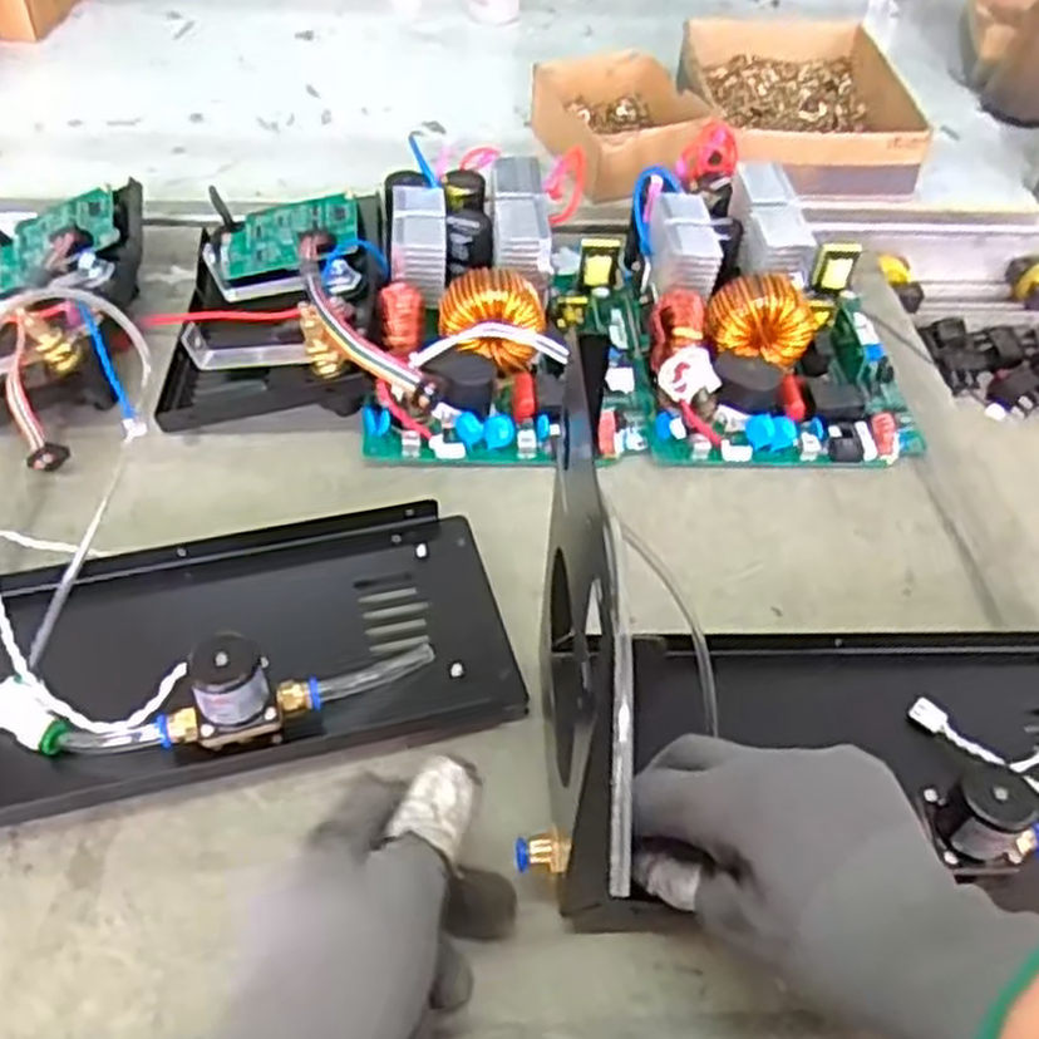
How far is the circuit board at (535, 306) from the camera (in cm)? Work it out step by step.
Edge pixels: (511, 155), (511, 466)
Physical size ≈ 19.6 cm
Apparent size = 466 - 155 = 311 px
Focal length ≈ 970 px
Distance = focal length × physical size / apparent size = 970 × 19.6 / 311 = 61.1 cm
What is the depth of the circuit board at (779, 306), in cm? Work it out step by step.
Edge pixels: (719, 122), (719, 464)
Physical size ≈ 22.4 cm
Apparent size = 464 - 122 = 342 px
Distance = focal length × physical size / apparent size = 970 × 22.4 / 342 = 63.5 cm
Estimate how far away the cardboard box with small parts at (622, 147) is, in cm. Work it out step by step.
Edge pixels: (531, 115), (714, 115)
Physical size ≈ 14.9 cm
Apparent size = 714 - 531 = 183 px
Distance = focal length × physical size / apparent size = 970 × 14.9 / 183 = 79.0 cm
